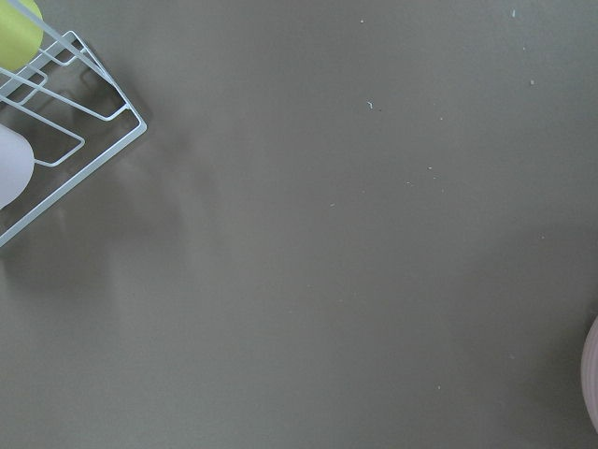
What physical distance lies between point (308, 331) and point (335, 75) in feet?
0.821

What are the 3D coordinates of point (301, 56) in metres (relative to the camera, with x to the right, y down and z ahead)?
(0.002, -0.170, 0.433)

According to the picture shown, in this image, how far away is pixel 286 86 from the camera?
0.432 m

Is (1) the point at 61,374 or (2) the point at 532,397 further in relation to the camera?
(1) the point at 61,374

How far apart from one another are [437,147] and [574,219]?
14.0cm

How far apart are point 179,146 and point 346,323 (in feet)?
0.782

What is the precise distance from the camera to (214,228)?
426mm

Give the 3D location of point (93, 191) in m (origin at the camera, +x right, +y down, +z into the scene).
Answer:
(-0.208, -0.036, 0.439)

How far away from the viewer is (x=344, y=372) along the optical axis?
0.404m

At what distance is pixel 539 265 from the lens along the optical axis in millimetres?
398

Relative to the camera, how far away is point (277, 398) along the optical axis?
406 mm

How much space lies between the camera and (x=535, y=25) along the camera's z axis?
1.367 ft

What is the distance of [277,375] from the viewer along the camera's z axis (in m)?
0.408

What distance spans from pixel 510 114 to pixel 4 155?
0.439 m

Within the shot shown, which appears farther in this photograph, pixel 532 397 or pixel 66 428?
pixel 66 428

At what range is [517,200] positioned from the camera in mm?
404

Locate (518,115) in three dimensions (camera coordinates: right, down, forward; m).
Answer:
(0.207, -0.106, 0.411)

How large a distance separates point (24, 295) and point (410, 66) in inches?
17.53

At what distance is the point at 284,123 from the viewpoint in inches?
16.89

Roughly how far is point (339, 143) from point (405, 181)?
7.3 centimetres
